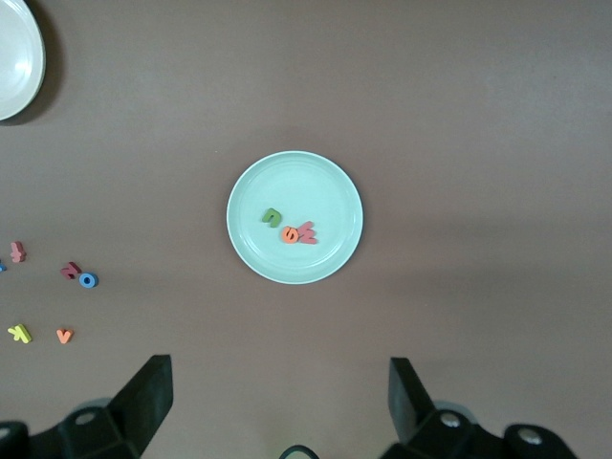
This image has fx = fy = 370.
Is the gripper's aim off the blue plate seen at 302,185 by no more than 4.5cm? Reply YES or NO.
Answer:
NO.
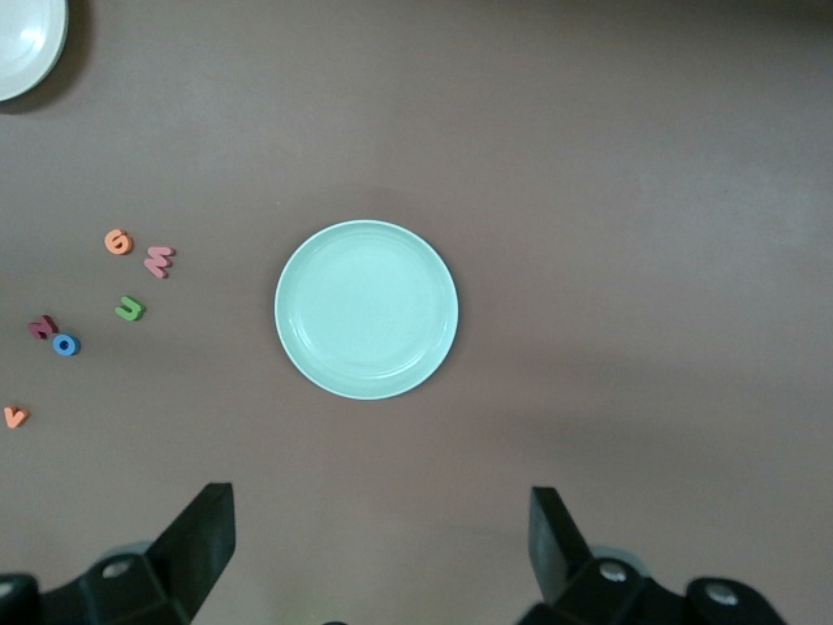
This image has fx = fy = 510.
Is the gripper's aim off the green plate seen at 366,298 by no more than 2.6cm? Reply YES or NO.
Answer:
NO.
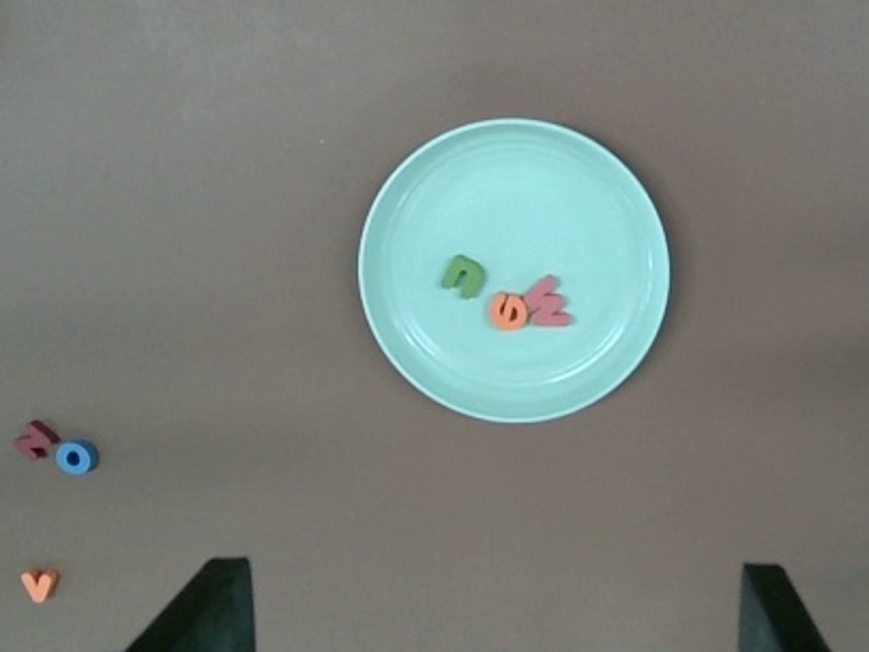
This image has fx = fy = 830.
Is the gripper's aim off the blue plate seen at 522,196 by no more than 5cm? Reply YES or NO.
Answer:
NO.
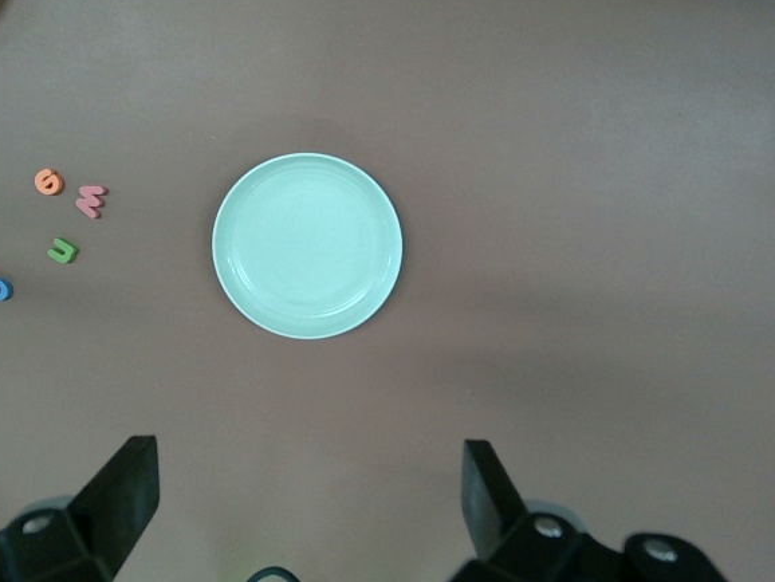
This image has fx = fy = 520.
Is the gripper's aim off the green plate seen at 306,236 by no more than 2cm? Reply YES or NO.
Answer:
NO.
